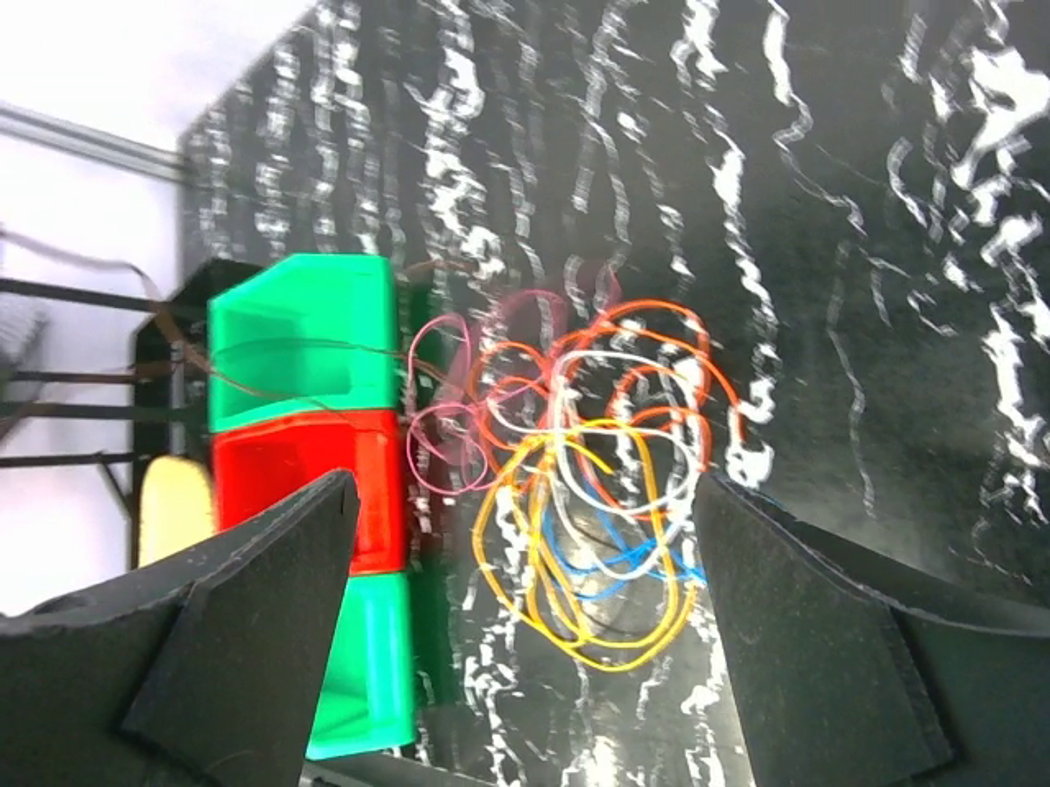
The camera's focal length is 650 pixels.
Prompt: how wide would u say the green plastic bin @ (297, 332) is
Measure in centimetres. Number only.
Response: 12.0

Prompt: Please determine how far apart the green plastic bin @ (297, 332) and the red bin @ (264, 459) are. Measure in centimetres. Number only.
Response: 12.6

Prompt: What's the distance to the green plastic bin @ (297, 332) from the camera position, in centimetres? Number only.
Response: 61.2

